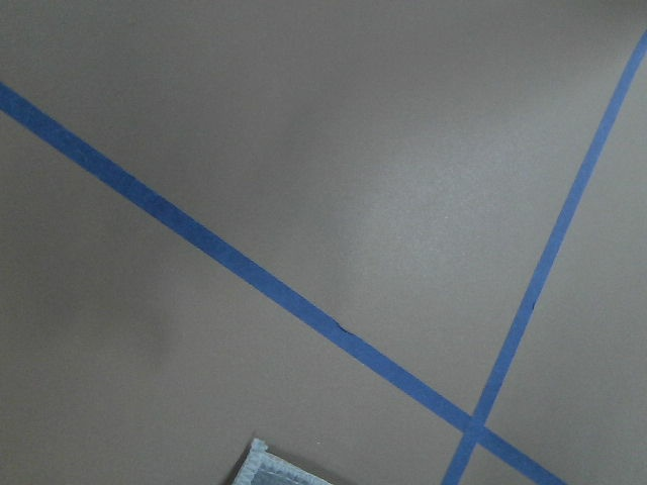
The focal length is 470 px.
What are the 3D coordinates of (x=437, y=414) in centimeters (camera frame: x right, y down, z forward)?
(6.2, 9.3, 25.5)

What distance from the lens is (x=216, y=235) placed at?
0.742ft

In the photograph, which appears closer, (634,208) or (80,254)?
(80,254)

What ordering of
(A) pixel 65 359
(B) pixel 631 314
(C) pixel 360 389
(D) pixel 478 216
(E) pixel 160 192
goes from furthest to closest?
1. (B) pixel 631 314
2. (D) pixel 478 216
3. (C) pixel 360 389
4. (E) pixel 160 192
5. (A) pixel 65 359

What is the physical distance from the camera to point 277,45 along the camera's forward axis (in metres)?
0.249

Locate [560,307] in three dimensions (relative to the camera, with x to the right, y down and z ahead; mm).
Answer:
(149, 40, 294)

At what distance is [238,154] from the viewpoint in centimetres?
23.5

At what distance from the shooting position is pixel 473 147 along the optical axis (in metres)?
0.286

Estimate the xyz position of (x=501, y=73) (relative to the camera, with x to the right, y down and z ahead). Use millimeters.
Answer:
(115, -110, 301)

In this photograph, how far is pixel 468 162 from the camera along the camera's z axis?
0.283m

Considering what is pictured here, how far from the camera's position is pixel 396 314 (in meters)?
0.254

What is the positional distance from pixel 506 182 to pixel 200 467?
23.3 centimetres

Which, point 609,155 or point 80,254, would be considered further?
point 609,155

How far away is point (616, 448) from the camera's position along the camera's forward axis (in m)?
0.295

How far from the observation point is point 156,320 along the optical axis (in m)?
0.212

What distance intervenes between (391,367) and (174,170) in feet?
0.490

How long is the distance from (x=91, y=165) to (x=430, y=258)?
7.05 inches

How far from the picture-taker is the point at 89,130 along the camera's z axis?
0.695 ft

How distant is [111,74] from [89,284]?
0.098 meters

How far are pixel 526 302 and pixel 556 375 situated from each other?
0.159 feet

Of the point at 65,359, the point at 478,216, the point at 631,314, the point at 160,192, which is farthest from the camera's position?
the point at 631,314

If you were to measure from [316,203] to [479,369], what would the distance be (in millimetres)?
133

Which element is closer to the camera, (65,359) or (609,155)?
(65,359)
